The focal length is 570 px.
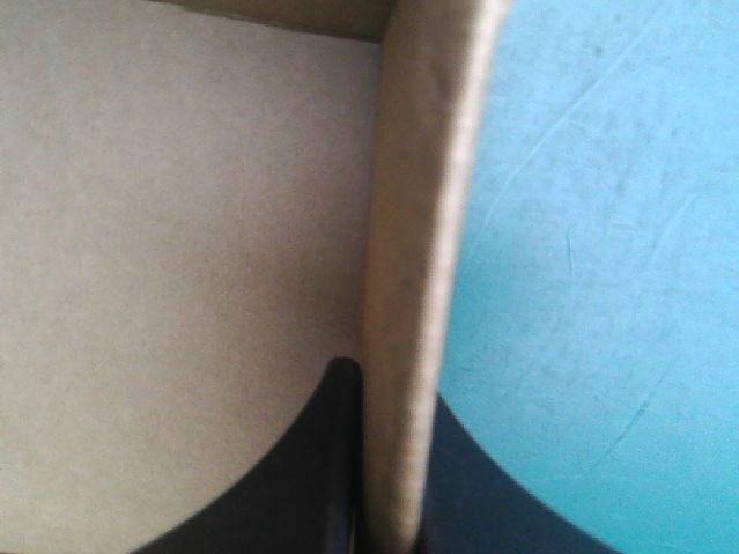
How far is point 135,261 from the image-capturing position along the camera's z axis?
167mm

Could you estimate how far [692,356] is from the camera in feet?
0.563

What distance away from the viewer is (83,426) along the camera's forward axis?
0.179 meters

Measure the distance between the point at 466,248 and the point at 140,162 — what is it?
0.314ft

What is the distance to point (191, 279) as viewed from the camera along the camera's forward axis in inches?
6.59

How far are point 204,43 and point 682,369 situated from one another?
6.53 inches

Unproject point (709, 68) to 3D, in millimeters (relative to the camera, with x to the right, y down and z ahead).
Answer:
(92, -56, 153)

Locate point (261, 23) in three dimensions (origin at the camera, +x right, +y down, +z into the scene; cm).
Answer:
(-2.9, -6.8, 15.1)

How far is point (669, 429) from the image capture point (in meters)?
0.177

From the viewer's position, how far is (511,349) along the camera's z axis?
17.3cm

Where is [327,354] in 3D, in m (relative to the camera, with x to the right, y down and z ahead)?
(-0.012, 0.023, 0.172)

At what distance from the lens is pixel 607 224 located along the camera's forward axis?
0.164 metres

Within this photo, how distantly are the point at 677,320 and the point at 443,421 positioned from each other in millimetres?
110

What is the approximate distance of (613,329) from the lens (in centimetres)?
17.1

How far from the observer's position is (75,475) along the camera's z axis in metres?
0.183

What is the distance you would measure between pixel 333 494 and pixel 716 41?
0.154 metres

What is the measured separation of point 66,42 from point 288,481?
13.9cm

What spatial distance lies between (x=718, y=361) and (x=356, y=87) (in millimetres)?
132
